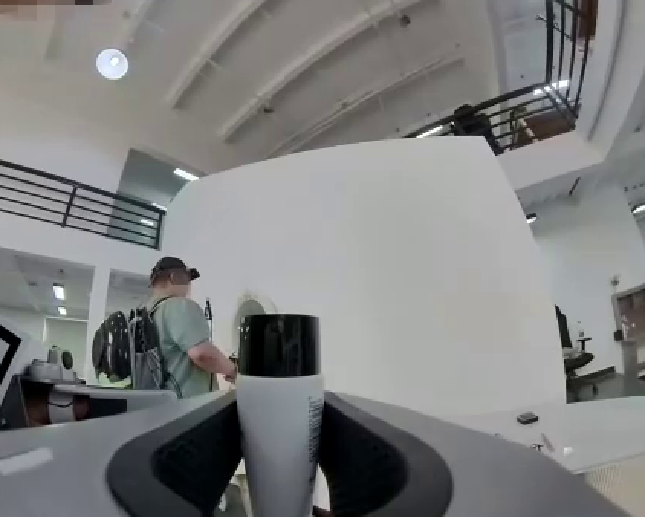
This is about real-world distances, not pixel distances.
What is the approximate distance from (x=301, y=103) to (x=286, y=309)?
4859mm

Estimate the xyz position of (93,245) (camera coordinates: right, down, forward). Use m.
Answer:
(-3.187, -0.282, 2.341)

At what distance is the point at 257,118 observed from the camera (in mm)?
4760

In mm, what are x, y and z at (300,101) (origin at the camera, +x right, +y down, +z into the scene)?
(-381, -3391, 4559)

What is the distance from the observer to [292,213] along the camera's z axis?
166.2 centimetres

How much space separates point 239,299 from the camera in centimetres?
167.0

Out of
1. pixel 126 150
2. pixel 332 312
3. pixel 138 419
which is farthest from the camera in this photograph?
pixel 126 150

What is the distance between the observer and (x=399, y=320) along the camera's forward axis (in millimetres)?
1081

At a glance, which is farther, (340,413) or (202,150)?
(202,150)

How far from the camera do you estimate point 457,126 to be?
2.620 meters

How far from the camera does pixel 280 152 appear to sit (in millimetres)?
5612

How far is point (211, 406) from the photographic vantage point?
0.073m

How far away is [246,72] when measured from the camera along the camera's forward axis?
389.1 cm

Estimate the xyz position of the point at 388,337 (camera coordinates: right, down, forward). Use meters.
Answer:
(0.333, 0.377, 1.086)

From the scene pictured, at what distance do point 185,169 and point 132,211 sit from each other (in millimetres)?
1651

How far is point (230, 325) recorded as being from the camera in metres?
1.763

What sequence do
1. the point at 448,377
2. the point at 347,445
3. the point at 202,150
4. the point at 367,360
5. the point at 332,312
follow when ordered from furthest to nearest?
the point at 202,150 → the point at 332,312 → the point at 367,360 → the point at 448,377 → the point at 347,445

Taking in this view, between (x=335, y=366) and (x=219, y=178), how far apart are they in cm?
239.4

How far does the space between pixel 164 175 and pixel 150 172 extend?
0.959ft

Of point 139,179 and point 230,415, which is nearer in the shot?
point 230,415

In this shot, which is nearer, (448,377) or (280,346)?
(280,346)

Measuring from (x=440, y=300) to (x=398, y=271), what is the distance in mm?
249

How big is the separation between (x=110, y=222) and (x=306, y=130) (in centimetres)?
444.9
